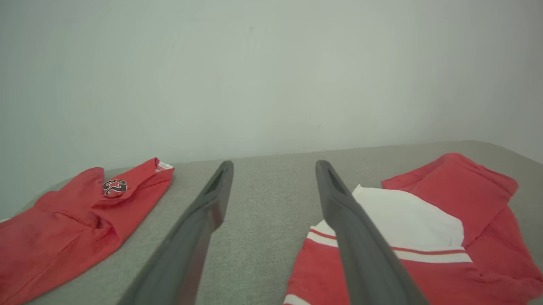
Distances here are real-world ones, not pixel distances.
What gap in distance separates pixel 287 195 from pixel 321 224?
75mm

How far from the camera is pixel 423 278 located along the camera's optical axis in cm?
18.1

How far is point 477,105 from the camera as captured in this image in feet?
2.221

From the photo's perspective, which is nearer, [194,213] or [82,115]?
[194,213]

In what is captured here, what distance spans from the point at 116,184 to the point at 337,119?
0.529 metres

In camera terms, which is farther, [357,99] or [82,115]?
[357,99]

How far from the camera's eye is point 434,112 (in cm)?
65.4

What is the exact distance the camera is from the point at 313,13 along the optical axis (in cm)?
46.6

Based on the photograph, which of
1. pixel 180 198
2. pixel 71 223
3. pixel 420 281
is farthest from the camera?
pixel 180 198

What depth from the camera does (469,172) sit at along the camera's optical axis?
0.258m

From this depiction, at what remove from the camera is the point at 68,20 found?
0.386 meters

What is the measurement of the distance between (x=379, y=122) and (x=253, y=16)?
0.461 metres

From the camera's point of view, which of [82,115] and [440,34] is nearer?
[82,115]

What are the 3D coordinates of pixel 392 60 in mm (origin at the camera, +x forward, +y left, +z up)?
(551, -328, 234)

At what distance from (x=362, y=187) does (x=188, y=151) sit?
429 millimetres

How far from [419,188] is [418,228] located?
0.061 meters

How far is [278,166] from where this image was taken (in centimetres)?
38.5

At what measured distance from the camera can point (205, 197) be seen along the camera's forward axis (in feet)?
0.275

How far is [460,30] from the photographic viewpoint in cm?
55.2

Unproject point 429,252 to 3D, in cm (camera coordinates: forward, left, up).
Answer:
(20.2, -16.0, -10.7)

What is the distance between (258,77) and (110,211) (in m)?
0.393

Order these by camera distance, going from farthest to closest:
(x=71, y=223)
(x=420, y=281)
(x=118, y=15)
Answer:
(x=118, y=15), (x=71, y=223), (x=420, y=281)

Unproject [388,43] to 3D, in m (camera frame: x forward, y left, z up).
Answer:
(0.529, -0.307, 0.270)
